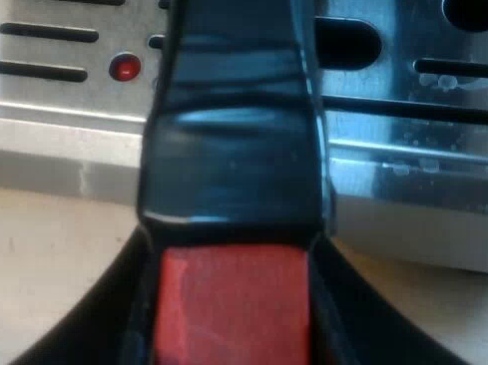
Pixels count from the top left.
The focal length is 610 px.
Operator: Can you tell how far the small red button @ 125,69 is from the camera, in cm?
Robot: 21.4 centimetres
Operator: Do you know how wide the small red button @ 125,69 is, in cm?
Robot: 1.1 centimetres
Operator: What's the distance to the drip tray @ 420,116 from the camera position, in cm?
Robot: 19.2 centimetres
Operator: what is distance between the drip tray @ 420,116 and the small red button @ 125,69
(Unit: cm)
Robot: 10.0 centimetres
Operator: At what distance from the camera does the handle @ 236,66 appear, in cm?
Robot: 10.7 centimetres
